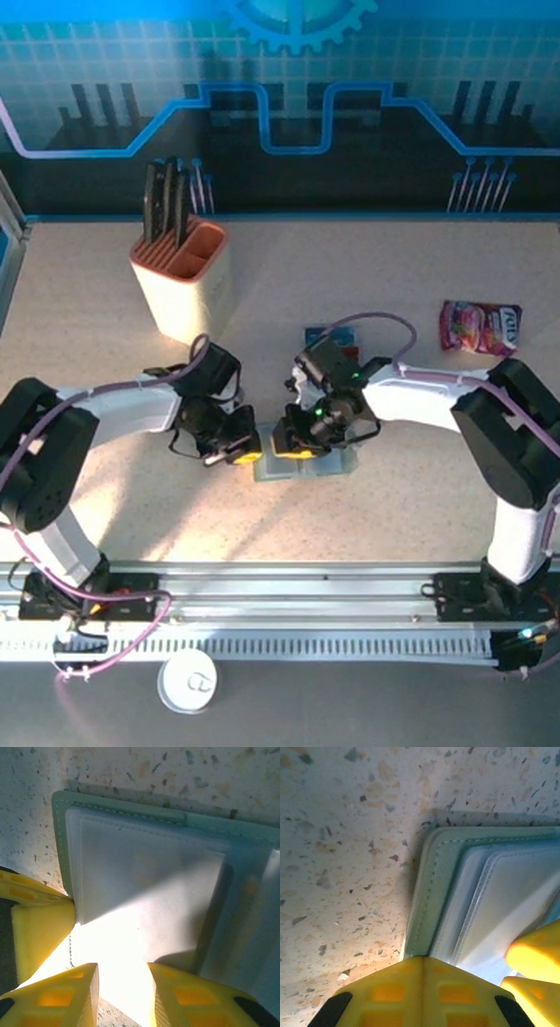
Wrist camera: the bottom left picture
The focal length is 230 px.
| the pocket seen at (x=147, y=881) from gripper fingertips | 41 millimeters |
